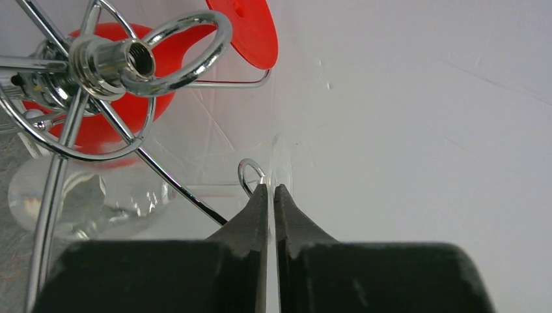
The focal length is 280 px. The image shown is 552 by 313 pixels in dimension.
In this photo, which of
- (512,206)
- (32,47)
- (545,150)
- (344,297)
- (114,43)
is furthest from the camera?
(32,47)

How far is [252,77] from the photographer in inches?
10.77

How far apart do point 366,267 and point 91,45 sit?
8.6 cm

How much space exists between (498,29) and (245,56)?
7.55 inches

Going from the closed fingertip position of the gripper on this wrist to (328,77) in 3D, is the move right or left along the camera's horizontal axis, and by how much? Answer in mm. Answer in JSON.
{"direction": "right", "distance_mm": 50}

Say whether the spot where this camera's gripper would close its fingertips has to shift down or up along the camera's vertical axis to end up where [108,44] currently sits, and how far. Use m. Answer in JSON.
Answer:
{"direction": "up", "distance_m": 0.048}

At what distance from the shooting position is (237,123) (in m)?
0.299

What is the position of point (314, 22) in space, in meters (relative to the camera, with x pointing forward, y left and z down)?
(0.237, -0.033, -0.114)

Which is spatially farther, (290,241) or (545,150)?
(545,150)

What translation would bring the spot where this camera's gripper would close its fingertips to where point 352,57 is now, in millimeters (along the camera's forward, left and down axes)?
(91, -68, -102)

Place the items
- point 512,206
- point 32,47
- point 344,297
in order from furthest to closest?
point 32,47, point 512,206, point 344,297

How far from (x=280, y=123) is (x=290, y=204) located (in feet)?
0.595

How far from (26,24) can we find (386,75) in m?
0.386

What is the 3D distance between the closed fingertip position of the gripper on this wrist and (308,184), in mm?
162

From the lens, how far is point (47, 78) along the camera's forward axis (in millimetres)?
78

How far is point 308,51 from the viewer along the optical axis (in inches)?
9.78

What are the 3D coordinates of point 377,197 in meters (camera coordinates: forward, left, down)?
(0.288, -0.106, 0.041)

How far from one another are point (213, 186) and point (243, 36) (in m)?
0.228

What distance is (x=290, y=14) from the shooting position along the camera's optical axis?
0.786ft

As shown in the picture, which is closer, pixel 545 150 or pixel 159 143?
pixel 545 150

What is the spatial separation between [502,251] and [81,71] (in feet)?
1.175

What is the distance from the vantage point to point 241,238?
79 millimetres

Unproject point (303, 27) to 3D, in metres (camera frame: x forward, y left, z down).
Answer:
(0.241, -0.024, -0.112)

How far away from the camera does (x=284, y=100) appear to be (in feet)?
0.897

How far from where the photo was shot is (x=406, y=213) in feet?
0.939

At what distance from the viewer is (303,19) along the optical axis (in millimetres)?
238

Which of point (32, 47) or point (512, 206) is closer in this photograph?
point (512, 206)
